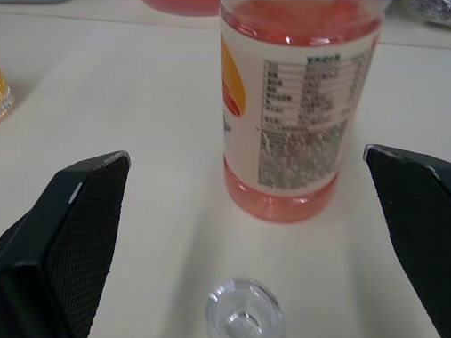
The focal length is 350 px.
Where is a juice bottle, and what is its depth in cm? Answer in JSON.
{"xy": [286, 162], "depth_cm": 15.2}
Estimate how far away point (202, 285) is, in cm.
16.2
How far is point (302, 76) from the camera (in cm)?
12.0
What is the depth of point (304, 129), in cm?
13.8
